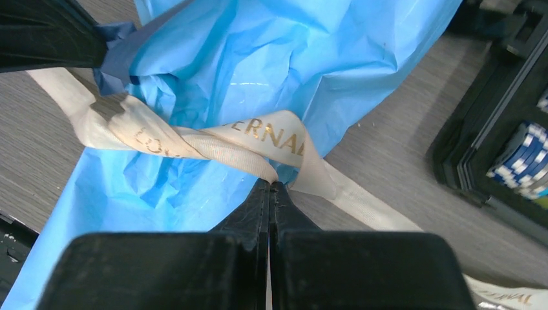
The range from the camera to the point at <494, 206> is 178 millimeters.
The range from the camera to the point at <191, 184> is 197 millimeters.
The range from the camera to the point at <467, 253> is 229 millimeters.
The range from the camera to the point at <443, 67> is 224 millimeters.
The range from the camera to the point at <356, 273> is 32 millimeters.
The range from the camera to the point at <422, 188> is 229 millimeters.
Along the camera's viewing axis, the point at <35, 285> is 173 millimeters out.
